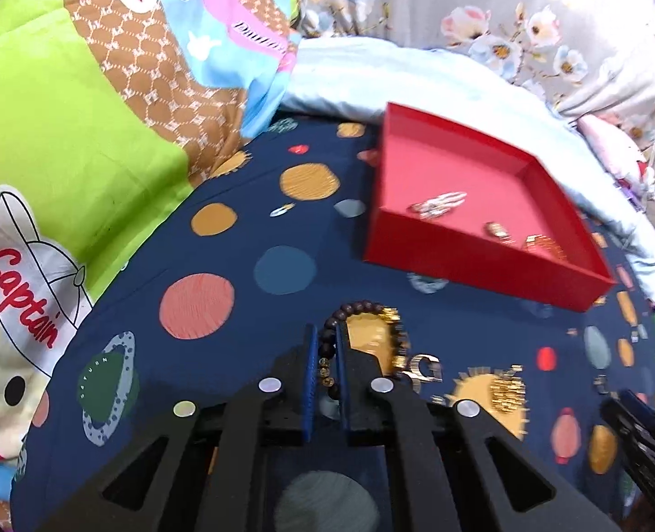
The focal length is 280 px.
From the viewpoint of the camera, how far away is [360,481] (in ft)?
0.350

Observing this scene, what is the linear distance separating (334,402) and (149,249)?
165 mm

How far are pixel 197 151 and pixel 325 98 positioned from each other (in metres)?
0.195

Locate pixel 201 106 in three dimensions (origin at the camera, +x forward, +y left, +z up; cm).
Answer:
(24.6, 13.8, 17.2)

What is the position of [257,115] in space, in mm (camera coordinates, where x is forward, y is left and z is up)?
(307, 88, 188)

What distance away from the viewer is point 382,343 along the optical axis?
15.8cm

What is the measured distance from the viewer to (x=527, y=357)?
0.519 ft

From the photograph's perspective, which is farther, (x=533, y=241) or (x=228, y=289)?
(x=533, y=241)

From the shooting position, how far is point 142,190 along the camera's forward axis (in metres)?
0.171

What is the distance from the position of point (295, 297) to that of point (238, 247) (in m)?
0.057

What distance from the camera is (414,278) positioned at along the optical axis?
0.621ft

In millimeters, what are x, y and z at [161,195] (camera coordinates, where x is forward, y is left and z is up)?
(198, 139, 58)

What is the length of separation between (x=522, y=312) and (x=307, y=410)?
0.196m

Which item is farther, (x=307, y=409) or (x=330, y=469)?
(x=330, y=469)

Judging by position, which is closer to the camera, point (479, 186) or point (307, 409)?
point (307, 409)

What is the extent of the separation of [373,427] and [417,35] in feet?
3.922

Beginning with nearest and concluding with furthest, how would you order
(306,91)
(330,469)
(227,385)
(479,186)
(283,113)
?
1. (330,469)
2. (227,385)
3. (479,186)
4. (306,91)
5. (283,113)

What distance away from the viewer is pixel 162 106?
0.663ft

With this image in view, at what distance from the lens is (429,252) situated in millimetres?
175

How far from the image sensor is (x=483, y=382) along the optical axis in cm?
14.6

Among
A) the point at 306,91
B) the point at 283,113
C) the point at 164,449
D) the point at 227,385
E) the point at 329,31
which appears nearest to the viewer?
the point at 164,449

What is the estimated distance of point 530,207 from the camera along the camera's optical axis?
0.291 metres

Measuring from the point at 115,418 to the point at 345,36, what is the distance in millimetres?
1233
